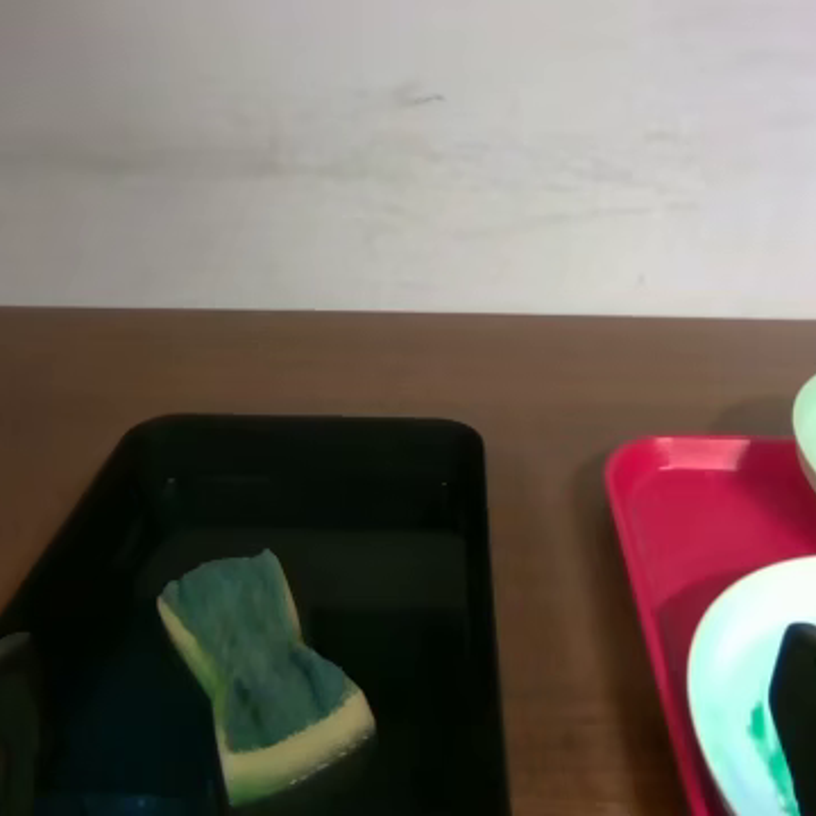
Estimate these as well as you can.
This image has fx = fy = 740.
For the tool tip to get to the teal-stained sponge, move it 4.3cm to the left, 13.2cm down and 11.0cm forward.
In this image, the small black tray at <352, 495> sits on the gripper's left.
Laterally, the red tray at <719, 511> lies away from the gripper tips by 16.0cm to the right.
In the pointing direction, the distance still to close between the jaws and the red tray at <719, 511> is 25.6cm.
Ignoring sideways offset, the small black tray at <352, 495> is ahead of the fingertips along the gripper's pointing direction by 26.7cm.
